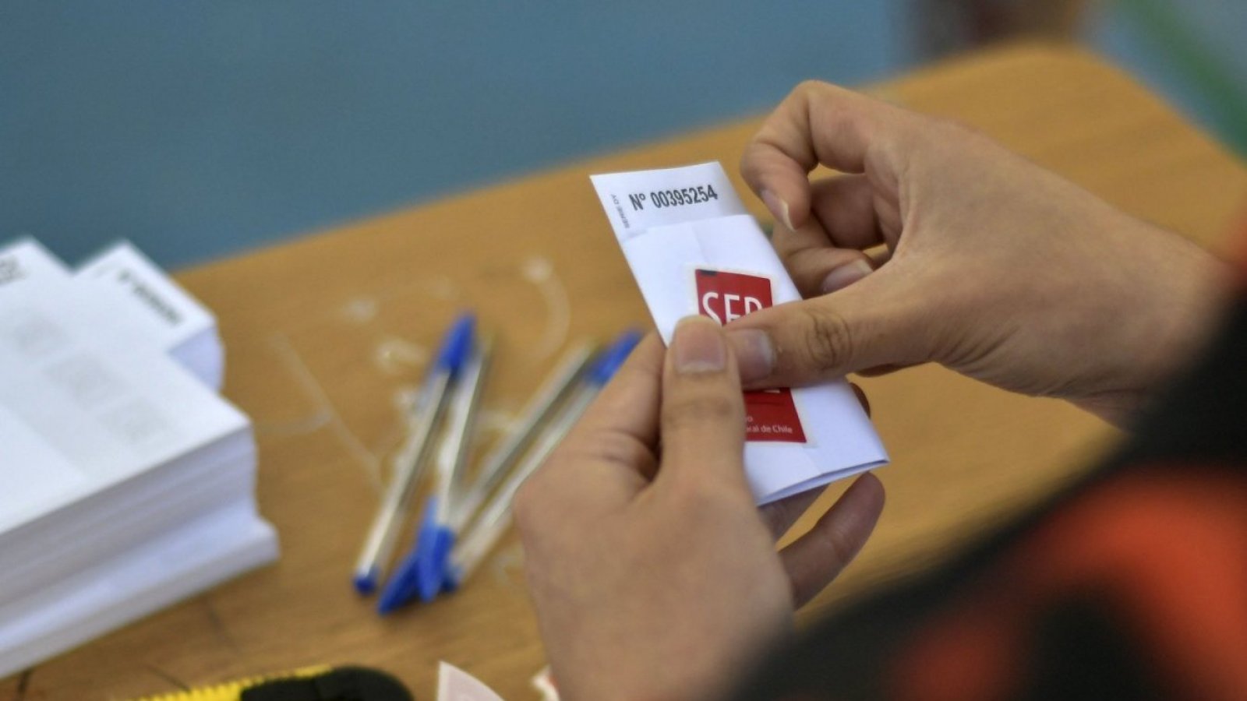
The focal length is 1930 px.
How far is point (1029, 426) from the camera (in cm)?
81.3
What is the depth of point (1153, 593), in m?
0.389
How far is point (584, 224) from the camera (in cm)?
92.4
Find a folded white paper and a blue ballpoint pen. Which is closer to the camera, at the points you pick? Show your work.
Folded white paper: pixel (725, 288), depth ~ 66.0 cm
Blue ballpoint pen: pixel (413, 454), depth ~ 80.0 cm
Compare the depths: 66.0 < 80.0
Answer: folded white paper
